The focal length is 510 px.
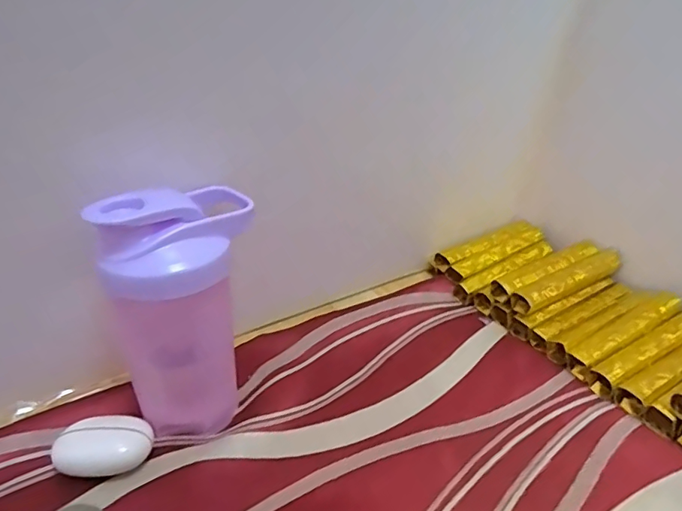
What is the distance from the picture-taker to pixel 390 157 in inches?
19.53

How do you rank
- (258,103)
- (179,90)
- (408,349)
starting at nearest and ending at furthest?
1. (179,90)
2. (258,103)
3. (408,349)

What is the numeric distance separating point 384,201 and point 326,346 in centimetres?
16.0

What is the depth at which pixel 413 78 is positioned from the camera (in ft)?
1.49

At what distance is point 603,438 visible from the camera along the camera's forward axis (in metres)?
0.38

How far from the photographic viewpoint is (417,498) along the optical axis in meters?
0.34

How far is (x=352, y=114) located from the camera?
0.43 metres

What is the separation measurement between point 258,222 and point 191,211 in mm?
137

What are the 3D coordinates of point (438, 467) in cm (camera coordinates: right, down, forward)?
(6.8, 14.8, 35.9)

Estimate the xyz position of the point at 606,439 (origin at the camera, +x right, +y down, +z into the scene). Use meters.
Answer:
(0.198, 0.138, 0.383)

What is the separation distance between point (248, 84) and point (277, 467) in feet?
0.84

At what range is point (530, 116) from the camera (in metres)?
0.55

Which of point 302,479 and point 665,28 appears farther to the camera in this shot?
point 665,28

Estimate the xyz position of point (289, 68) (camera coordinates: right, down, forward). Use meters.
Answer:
(-0.032, -0.117, 0.323)

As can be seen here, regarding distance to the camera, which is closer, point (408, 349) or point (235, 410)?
point (235, 410)

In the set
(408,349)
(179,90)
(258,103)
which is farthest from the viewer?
(408,349)

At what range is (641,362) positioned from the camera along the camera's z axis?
42.1 cm

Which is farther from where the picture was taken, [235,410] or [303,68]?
[235,410]

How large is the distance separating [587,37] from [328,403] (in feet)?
1.45

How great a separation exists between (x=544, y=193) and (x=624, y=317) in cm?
19.1

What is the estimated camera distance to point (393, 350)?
47.0 cm

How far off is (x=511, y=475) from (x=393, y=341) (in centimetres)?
15.9

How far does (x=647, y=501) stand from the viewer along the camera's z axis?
0.34 metres
